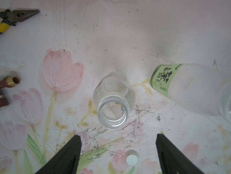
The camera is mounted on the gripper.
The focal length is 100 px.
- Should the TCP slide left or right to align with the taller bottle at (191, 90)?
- right
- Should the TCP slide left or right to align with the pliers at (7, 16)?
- left
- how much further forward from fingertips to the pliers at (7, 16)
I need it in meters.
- approx. 0.210 meters
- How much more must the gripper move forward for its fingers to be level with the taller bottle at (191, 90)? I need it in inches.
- approx. 1.6 inches
